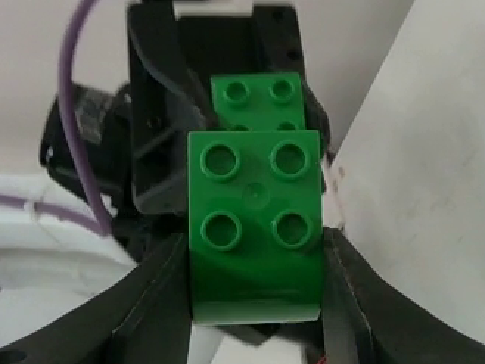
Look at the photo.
- Give your best guess for how wide the teal-green-teal lego block located at (255, 212) is.
- Around 3.1 cm
- Tell me how long the teal-green-teal lego block located at (255, 212) is, end to end.
- Around 4.5 cm
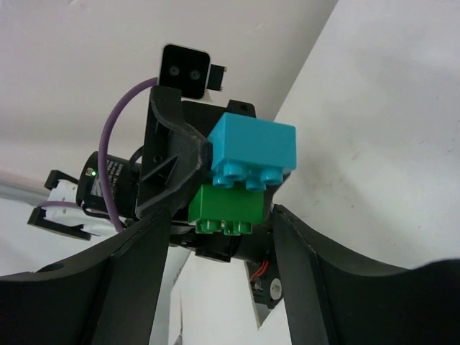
- Give your best guess for how wide the small teal plastic brick is.
- Around 3.4 cm
